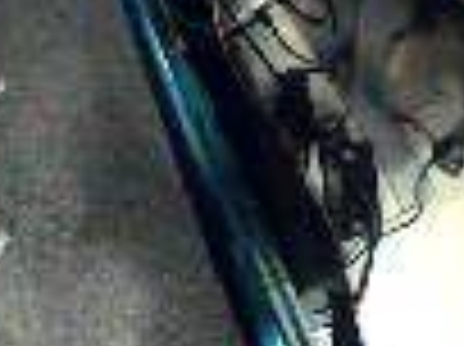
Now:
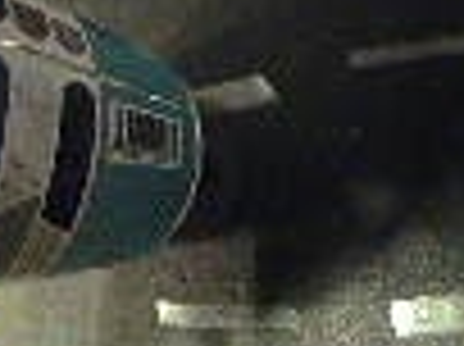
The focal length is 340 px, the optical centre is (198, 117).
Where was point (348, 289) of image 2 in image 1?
out of view
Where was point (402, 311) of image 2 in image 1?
out of view
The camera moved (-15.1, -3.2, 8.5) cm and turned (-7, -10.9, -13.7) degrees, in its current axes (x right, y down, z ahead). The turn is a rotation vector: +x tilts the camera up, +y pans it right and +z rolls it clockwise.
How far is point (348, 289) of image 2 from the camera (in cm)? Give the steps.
Match in image 1: out of view, so can't triangulate
Depth by eye: about 8.7 cm
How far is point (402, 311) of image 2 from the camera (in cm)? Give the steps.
Match in image 1: out of view, so can't triangulate
Depth by eye: about 7.8 cm
